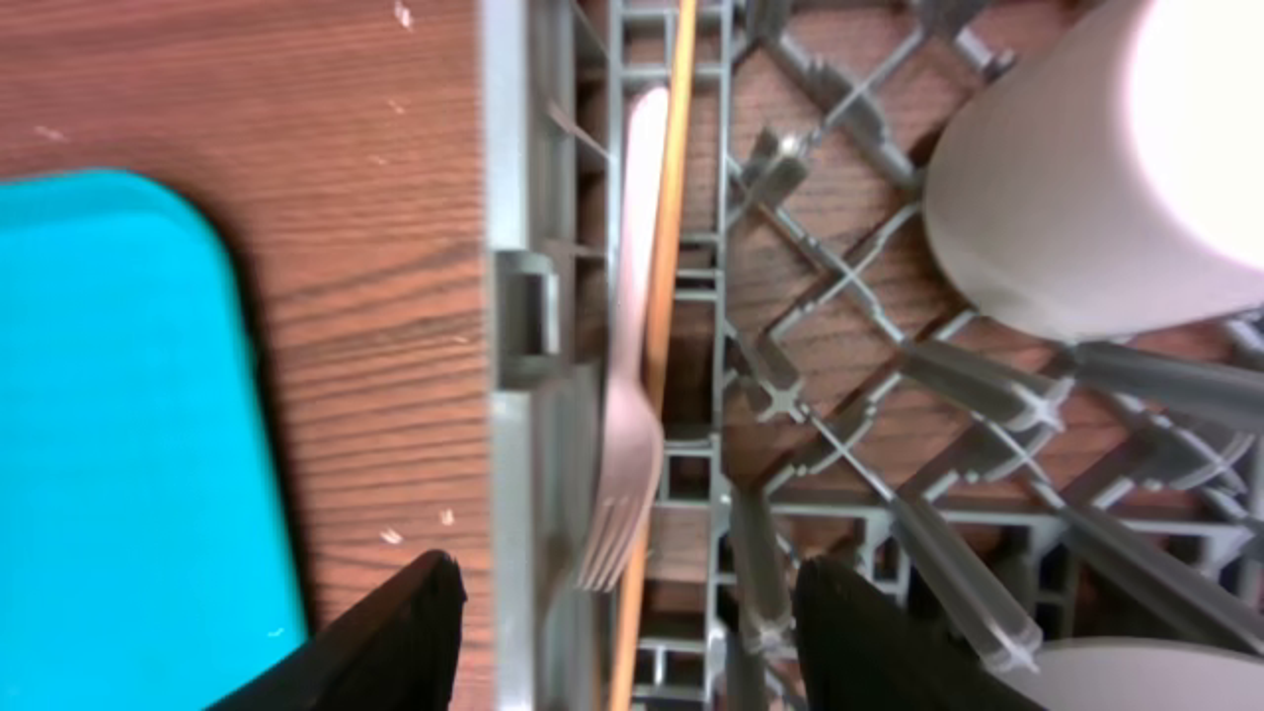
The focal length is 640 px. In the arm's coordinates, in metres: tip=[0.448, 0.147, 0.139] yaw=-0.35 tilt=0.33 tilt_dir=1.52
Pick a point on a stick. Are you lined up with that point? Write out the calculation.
Stick: pixel (682, 60)
Spot straight below the gripper: (658, 443)
Offset right in the image ≈ 0.004 m
Offset up in the image ≈ 0.110 m
Image right, in the arm's axes = (cos(yaw), sin(yaw)) = (cos(-0.35), sin(-0.35)) = (0.939, -0.343)
Image up, in the arm's axes = (-sin(yaw), cos(yaw)) = (0.343, 0.939)
Move = offset right × image right + offset up × image up = 0.004 × (0.939, -0.343) + 0.110 × (0.343, 0.939) = (0.041, 0.102) m
Target = tip + move = (0.448, 0.147) + (0.041, 0.102) = (0.489, 0.249) m
Distance to move = √(0.041² + 0.102²) = 0.110 m
Lined up (within 0.02 m)? 0.110 ≥ 0.02, so no
